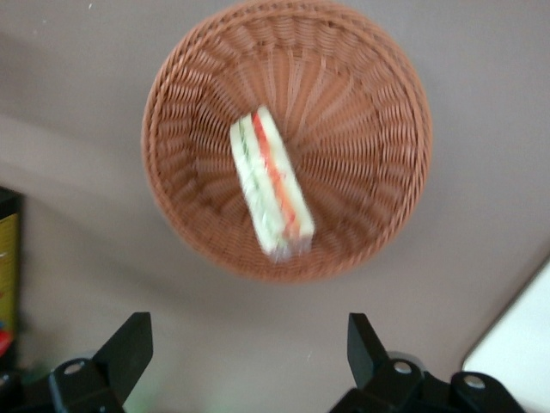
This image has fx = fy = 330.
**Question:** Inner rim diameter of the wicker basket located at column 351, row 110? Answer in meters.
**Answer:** 0.27 metres.

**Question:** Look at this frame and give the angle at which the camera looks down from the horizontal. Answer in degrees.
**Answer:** 68°.

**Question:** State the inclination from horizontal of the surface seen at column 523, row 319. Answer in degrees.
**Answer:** 2°.

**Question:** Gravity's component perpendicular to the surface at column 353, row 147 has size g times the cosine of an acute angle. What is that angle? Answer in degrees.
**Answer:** 2°.

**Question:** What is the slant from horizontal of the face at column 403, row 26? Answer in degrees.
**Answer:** 0°.

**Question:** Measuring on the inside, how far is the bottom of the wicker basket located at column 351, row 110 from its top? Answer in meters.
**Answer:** 0.05 metres.

